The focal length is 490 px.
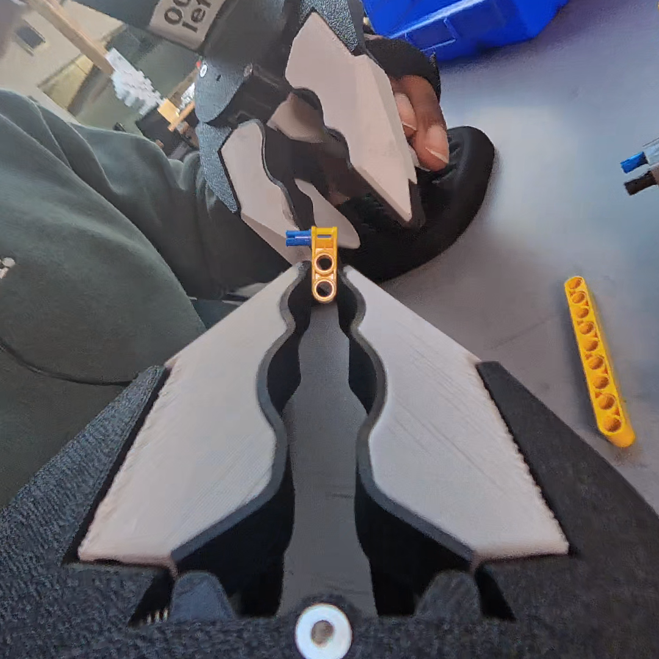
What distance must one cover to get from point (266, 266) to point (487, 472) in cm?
33.0

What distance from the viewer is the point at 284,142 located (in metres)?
0.206

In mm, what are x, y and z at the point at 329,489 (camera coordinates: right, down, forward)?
(0, 74, 232)

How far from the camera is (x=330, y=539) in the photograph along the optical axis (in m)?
0.213

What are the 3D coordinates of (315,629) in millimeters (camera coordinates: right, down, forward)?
(-2, 32, 54)

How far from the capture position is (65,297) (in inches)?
10.75

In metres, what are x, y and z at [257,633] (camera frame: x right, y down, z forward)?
(-0.008, 0.032, 0.052)

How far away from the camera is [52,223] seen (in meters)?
0.294

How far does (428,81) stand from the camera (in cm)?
20.1

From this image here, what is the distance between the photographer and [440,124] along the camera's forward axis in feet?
0.647

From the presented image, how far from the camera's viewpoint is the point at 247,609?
0.209 metres

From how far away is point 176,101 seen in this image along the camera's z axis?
12.115ft

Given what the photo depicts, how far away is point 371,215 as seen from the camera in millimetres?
303
